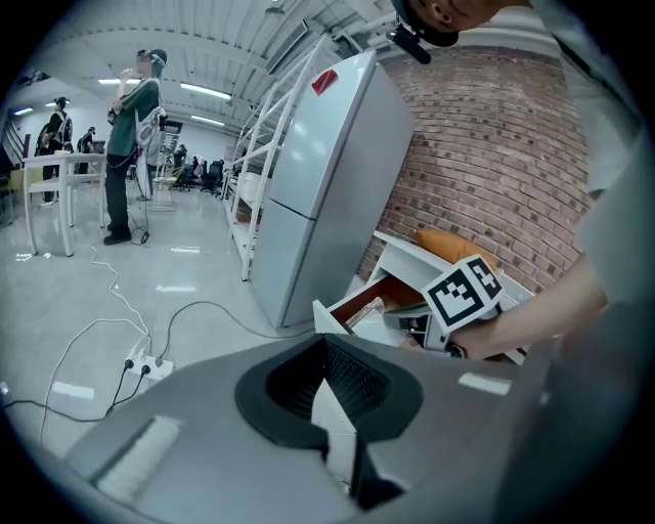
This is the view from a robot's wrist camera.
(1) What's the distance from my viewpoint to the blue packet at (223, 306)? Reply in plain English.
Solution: I can't answer that: there isn't a blue packet in the photo.
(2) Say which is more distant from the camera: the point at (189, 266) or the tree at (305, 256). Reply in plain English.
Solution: I don't see the tree anywhere in the frame.
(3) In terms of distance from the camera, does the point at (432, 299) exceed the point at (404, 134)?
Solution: no
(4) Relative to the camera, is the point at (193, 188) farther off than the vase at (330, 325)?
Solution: I can't spot any vase.
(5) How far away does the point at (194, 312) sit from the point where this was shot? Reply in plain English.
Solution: The depth of the point at (194, 312) is 27.6 inches.
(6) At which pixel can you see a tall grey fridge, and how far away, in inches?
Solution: (316, 195), 22.3 inches
